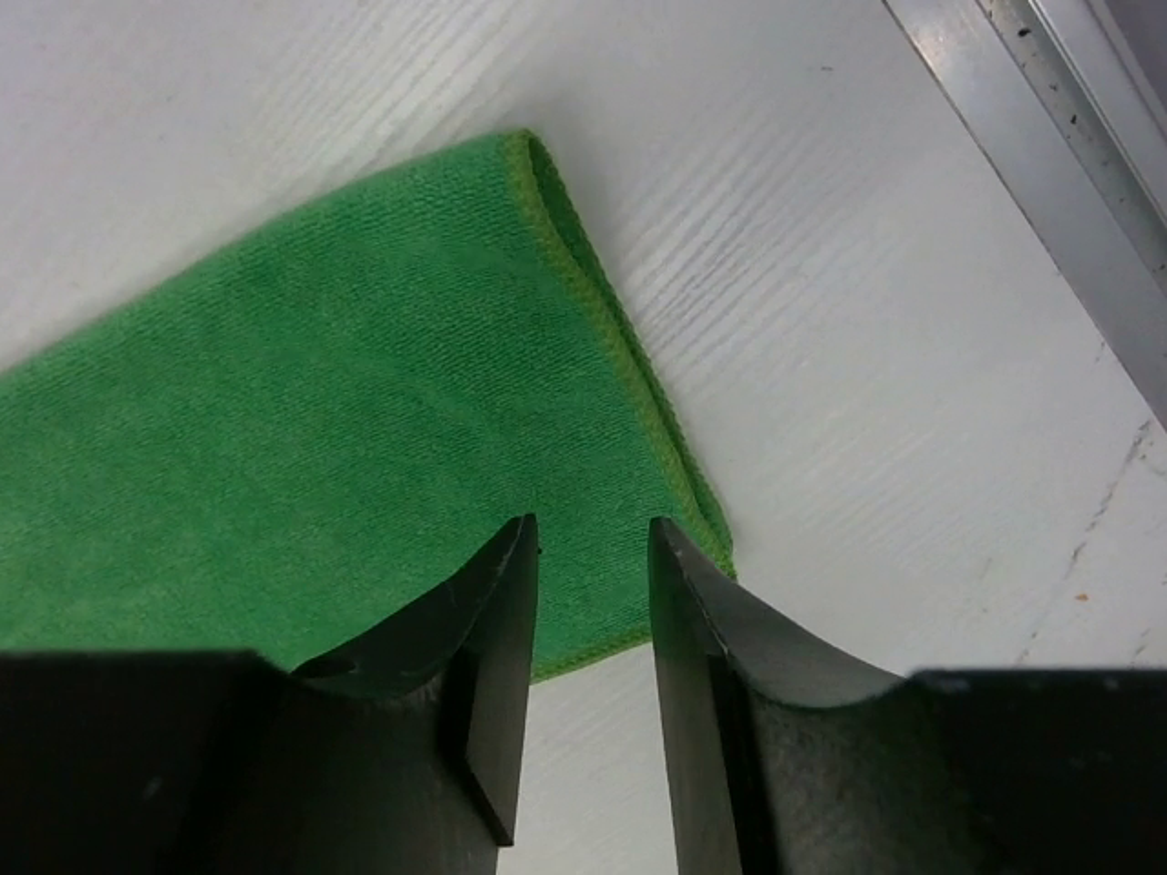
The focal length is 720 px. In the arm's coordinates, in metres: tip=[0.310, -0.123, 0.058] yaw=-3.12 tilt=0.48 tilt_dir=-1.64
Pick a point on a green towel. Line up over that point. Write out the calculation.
Green towel: pixel (278, 445)
Spot straight below the gripper: (585, 447)
Error right in the picture ≈ -0.081 m
Error up in the picture ≈ 0.002 m
Picture right, in the arm's axes = (cos(yaw), sin(yaw)) = (cos(-3.12), sin(-3.12)) = (-1.000, -0.022)
Picture up, in the arm's axes = (-sin(yaw), cos(yaw)) = (0.022, -1.000)
Move = error right · picture right + error up · picture up = -0.081 · (-1.000, -0.022) + 0.002 · (0.022, -1.000) = (0.081, 0.000) m
Target = tip + move = (0.310, -0.123) + (0.081, 0.000) = (0.391, -0.123) m
Distance to move = √(0.081² + 0.000²) = 0.081 m
Lined up to begin with (within 0.02 m)? 0.081 ≥ 0.02, so no
